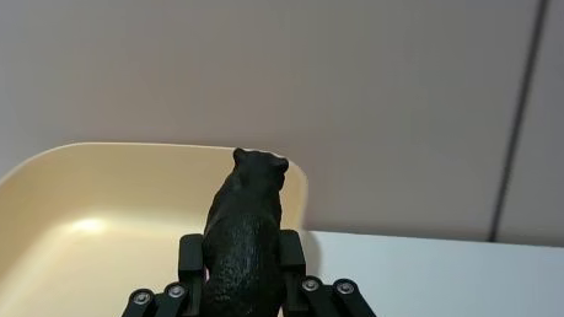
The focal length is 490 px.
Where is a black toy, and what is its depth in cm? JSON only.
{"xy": [253, 189], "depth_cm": 17.2}
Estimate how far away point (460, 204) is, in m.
0.366
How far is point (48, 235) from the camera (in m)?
0.428
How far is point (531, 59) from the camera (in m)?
0.290
